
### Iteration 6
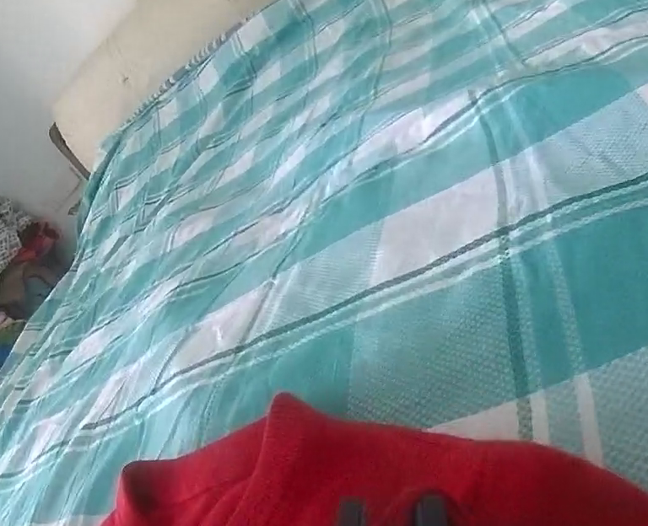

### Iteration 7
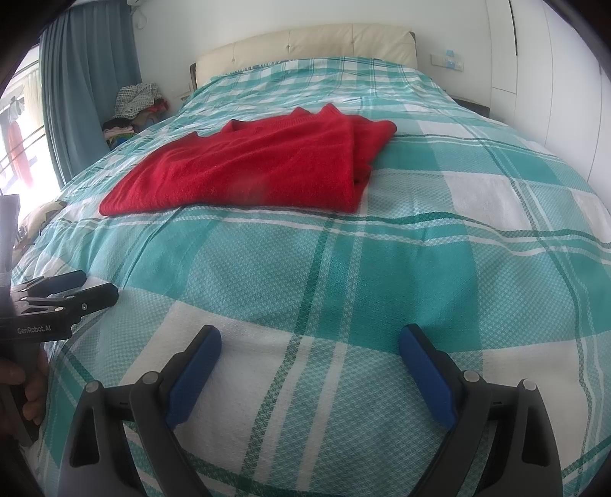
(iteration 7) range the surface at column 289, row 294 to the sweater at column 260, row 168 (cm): 12.0
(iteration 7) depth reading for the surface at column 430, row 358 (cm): 7.4
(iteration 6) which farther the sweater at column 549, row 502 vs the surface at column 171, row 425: surface at column 171, row 425
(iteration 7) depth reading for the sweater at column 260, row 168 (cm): 18.4
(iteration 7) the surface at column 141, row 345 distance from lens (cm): 9.9
